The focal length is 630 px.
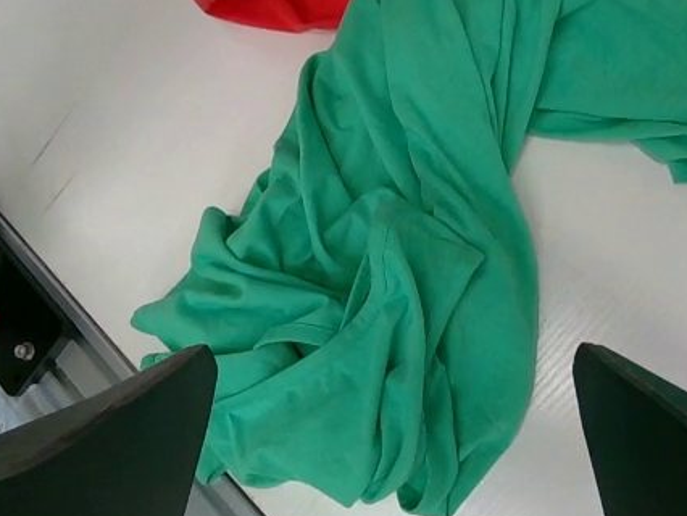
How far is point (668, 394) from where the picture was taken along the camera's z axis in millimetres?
104

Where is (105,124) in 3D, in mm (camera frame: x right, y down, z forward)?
(-180, -101, 500)

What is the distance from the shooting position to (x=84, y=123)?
50.9 cm

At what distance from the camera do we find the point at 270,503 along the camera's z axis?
38.6 cm

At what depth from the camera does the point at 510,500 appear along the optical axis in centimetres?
33.2

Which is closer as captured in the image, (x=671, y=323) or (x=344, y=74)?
(x=671, y=323)

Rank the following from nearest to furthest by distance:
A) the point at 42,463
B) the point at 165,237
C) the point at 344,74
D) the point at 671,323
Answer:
the point at 42,463
the point at 671,323
the point at 344,74
the point at 165,237

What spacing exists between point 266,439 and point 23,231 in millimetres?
289

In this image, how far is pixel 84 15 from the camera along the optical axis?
534 millimetres

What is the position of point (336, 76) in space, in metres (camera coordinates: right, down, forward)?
(-0.004, -0.112, 0.395)

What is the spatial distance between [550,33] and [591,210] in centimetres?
10.0

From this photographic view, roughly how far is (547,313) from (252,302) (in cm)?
16.5

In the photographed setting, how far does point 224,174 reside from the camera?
0.447 metres

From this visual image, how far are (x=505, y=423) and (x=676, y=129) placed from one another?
7.09 inches

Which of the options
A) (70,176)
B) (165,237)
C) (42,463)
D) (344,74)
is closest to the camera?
(42,463)

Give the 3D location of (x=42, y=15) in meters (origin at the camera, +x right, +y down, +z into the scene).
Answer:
(-0.249, -0.201, 0.553)

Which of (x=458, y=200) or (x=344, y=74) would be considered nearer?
(x=458, y=200)

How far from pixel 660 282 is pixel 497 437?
0.121m

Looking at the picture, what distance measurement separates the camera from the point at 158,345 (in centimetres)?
44.2

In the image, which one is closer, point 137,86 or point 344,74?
point 344,74

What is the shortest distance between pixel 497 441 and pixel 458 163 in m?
0.154

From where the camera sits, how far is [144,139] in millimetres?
482

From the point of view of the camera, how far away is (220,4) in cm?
45.1
